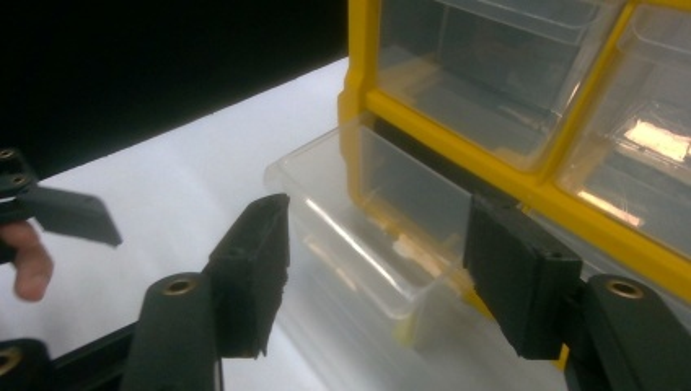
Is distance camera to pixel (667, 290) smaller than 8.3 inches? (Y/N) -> Y
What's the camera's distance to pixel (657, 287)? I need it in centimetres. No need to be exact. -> 15
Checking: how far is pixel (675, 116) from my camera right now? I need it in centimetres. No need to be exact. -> 13
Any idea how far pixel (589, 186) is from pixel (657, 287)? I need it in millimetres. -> 51
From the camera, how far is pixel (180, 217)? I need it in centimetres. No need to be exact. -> 32
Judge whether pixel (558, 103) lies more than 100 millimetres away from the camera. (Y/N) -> Y
